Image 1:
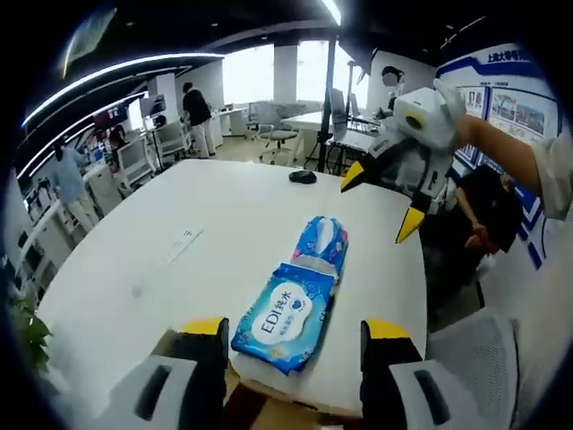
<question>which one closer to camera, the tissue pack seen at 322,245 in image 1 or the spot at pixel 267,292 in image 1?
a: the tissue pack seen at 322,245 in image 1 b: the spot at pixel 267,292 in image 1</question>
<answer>b</answer>
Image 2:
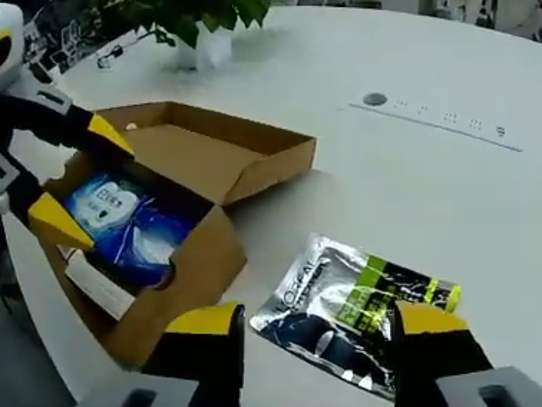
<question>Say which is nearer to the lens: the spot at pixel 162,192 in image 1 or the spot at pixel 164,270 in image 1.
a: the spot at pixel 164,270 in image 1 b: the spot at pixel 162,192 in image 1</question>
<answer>a</answer>
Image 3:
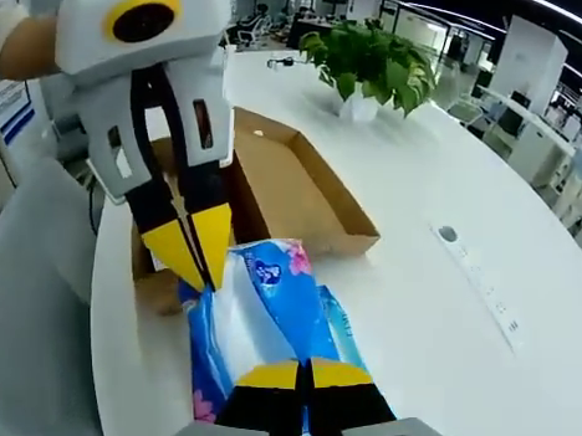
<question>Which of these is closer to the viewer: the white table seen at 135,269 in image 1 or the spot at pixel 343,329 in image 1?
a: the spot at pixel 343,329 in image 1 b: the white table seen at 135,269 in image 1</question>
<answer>a</answer>
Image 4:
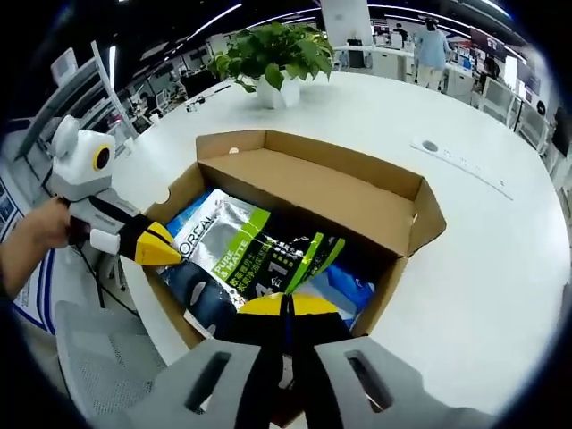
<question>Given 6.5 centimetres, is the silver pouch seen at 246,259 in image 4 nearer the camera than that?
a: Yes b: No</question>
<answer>b</answer>
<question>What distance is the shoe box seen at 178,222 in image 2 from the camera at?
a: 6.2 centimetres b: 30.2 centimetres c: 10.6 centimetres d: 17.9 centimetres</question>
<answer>b</answer>
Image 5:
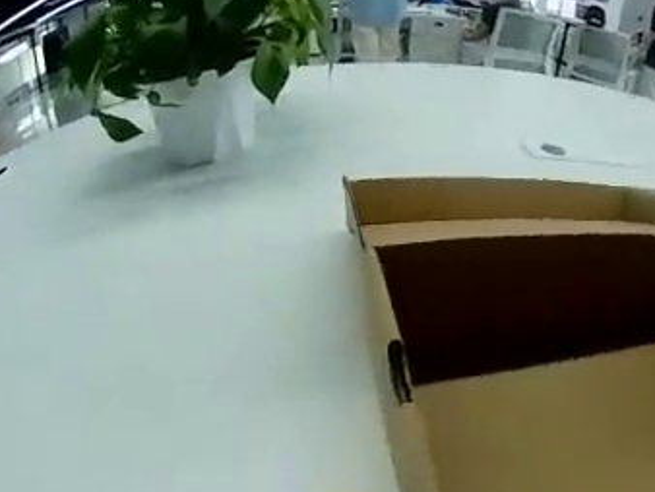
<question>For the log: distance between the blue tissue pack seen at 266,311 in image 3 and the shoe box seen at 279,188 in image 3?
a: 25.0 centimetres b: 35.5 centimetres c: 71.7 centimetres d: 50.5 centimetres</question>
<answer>a</answer>
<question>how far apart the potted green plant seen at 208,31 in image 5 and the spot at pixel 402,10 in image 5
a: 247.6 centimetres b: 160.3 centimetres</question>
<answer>a</answer>
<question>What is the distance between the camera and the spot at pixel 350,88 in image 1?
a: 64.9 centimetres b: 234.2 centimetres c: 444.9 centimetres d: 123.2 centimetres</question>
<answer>d</answer>
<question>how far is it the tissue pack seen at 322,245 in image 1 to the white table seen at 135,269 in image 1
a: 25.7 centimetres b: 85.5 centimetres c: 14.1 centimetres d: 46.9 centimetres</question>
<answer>d</answer>
